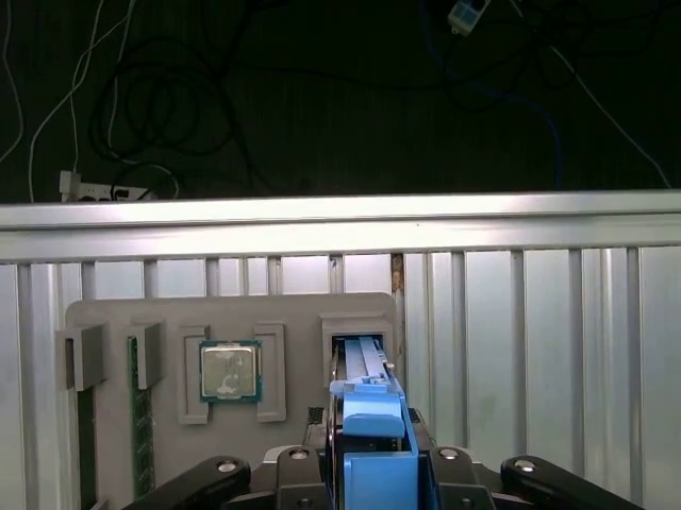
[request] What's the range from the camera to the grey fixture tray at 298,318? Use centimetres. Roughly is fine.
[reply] 27 centimetres
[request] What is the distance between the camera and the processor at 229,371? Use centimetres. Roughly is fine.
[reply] 25 centimetres
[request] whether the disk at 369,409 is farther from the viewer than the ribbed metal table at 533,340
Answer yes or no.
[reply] No
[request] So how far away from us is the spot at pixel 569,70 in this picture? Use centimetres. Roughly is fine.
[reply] 112 centimetres
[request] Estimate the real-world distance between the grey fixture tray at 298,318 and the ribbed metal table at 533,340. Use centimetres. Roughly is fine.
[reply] 16 centimetres
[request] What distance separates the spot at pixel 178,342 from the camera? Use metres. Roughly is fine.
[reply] 0.26 metres
